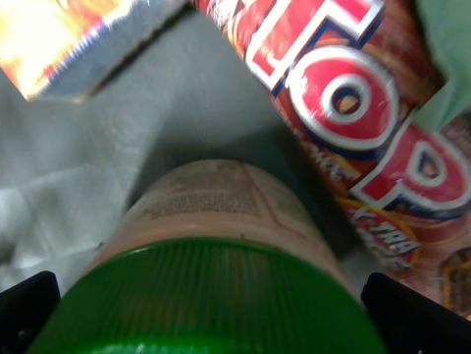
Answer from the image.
> Tool frame: the pale green plastic packet located at [470, 26]'s up/down offset from the tool axis?
Looks like 2.8 inches up.
> What left-right shift would put the TCP in line with the pale green plastic packet located at [470, 26]?
Best guess: 2.6 inches to the right.
> Distance of the pale green plastic packet located at [470, 26] from the lens?
Roughly 3.0 inches from the viewpoint.
